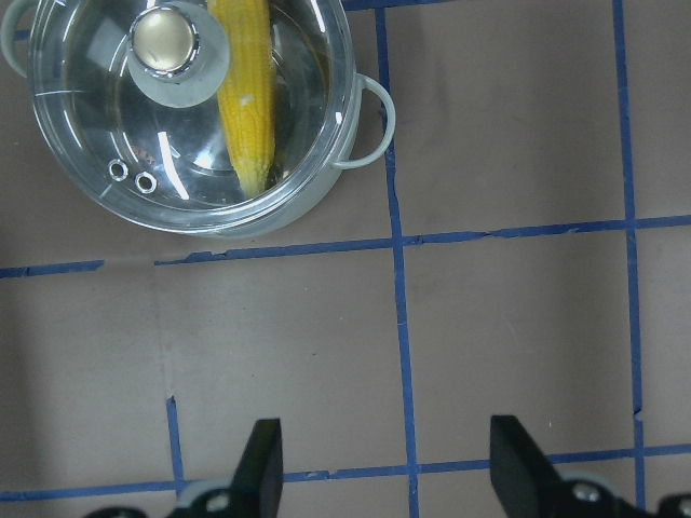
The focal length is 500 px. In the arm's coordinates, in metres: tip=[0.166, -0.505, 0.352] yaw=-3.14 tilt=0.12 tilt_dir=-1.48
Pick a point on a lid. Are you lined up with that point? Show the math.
Lid: at (97, 131)
Spot straight below the gripper: (364, 318)
Offset right in the picture ≈ -0.214 m
Offset up in the picture ≈ 0.166 m
Picture right, in the arm's axes = (cos(yaw), sin(yaw)) = (cos(-3.14), sin(-3.14)) = (-1.000, -0.002)
Picture up, in the arm's axes = (-sin(yaw), cos(yaw)) = (0.002, -1.000)
Move = offset right × picture right + offset up × picture up = -0.214 × (-1.000, -0.002) + 0.166 × (0.002, -1.000) = (0.214, -0.166) m
New position = tip + move = (0.166, -0.505) + (0.214, -0.166) = (0.380, -0.671) m
Distance to move = √(0.214² + (-0.166)²) = 0.271 m
Lined up (within 0.02 m)? 0.271 ≥ 0.02, so no
